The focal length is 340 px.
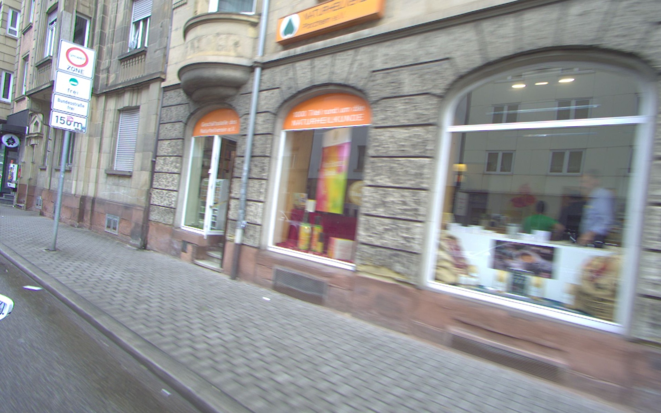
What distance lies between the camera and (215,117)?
726 cm

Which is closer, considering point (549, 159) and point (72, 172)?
point (549, 159)

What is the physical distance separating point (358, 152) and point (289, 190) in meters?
5.49

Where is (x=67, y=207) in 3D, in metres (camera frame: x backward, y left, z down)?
(-11.09, 8.62, -0.26)

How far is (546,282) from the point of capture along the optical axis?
401 cm

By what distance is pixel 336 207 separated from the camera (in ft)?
18.0

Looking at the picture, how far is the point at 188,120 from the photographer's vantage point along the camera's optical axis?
25.0 ft

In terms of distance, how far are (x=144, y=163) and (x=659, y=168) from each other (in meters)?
9.39

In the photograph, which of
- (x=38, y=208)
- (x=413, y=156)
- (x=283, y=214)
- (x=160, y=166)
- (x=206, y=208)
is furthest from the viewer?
(x=38, y=208)

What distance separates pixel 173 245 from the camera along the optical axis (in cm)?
755

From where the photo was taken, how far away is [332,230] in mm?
5945

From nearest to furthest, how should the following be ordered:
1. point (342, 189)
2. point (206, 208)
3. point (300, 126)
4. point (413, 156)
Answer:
point (413, 156) → point (342, 189) → point (300, 126) → point (206, 208)

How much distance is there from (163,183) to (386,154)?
583 cm

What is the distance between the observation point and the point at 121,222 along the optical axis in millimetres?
9186

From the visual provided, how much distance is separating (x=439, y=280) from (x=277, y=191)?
3.16 m

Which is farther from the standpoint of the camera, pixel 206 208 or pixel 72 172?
pixel 72 172

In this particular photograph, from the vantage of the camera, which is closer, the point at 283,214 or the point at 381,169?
the point at 381,169

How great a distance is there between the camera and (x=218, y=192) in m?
7.62

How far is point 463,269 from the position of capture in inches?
169

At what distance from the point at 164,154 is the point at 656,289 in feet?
28.7

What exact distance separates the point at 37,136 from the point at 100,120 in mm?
6062

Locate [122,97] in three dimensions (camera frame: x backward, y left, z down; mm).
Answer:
(-9848, 6089, -3306)

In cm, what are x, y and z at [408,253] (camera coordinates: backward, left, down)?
(-423, -95, 45)
